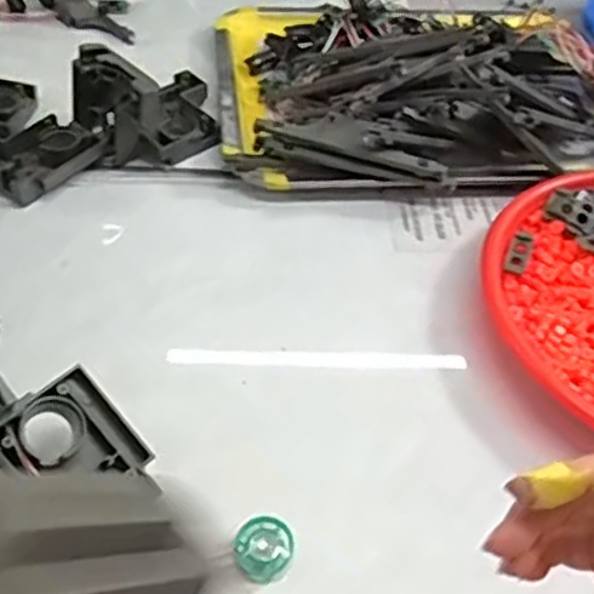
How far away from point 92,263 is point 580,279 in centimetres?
32.2

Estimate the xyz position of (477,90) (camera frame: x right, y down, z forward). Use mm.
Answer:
(131, -151, 566)

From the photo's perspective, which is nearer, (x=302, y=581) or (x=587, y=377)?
(x=302, y=581)

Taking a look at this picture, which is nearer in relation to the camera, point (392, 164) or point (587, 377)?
point (587, 377)

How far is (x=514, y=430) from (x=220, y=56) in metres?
0.425

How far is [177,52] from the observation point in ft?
2.303

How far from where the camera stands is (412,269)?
538mm

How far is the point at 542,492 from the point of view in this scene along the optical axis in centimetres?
28.0

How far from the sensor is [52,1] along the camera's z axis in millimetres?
732

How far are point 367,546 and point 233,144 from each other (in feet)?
1.028

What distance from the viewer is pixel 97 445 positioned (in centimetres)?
40.0

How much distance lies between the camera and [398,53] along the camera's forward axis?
2.016ft

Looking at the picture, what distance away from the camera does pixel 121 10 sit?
72.8 cm

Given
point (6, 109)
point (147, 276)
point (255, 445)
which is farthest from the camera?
point (6, 109)

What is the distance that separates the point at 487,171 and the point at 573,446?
24.4 cm

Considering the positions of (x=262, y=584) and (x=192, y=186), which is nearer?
(x=262, y=584)

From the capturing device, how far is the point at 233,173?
57.4 centimetres

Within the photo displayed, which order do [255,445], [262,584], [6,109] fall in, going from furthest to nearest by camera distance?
1. [6,109]
2. [255,445]
3. [262,584]

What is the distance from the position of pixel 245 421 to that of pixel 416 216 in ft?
0.715

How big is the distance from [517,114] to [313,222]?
0.556ft

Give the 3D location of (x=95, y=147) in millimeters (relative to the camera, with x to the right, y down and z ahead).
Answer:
(-150, -111, 579)

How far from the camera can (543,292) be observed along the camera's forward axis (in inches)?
19.74

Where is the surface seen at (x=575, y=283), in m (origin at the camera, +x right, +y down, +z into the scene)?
(0.180, -0.009, 0.508)
